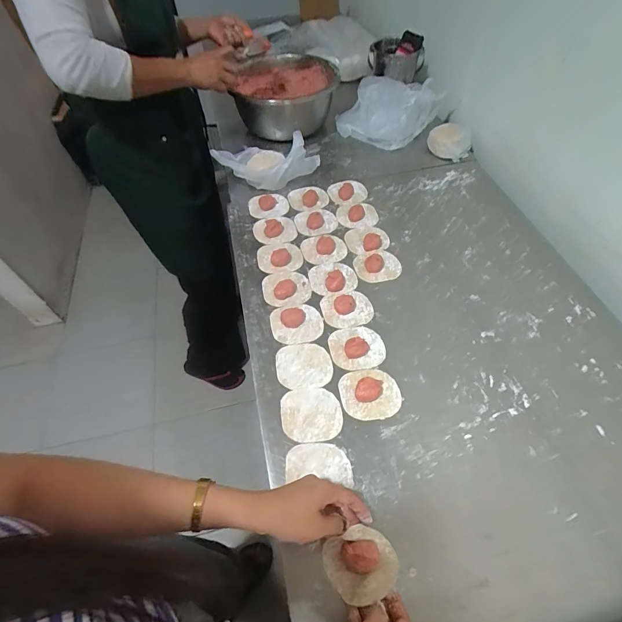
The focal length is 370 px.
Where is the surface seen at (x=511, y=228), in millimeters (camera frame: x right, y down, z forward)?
(403, -166, 742)

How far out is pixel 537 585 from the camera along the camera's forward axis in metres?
0.414

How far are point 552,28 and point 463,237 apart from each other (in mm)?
565

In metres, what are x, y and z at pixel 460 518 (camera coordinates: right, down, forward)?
(0.184, 0.256, 0.453)

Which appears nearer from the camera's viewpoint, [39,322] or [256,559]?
[256,559]

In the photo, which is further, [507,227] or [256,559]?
[256,559]

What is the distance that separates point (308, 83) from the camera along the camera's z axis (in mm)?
1006

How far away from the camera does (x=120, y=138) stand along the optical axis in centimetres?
84.8

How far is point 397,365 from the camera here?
0.577 meters

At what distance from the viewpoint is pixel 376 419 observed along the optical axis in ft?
1.732

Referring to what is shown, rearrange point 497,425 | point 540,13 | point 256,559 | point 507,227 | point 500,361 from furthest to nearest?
point 256,559
point 540,13
point 507,227
point 500,361
point 497,425

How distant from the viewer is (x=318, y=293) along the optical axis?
66.3 centimetres

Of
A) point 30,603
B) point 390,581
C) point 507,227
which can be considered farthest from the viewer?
point 507,227

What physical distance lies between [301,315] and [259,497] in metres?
0.306

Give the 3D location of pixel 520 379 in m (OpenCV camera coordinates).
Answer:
(0.317, 0.103, 0.556)

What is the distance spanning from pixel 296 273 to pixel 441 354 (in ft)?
0.958

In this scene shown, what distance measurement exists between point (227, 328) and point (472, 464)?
1067 mm

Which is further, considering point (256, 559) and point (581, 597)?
point (256, 559)

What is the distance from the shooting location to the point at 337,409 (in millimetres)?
538

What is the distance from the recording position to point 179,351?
4.790ft

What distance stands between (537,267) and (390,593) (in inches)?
22.97

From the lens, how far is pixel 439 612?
0.406m

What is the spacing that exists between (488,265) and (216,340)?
1.027 meters
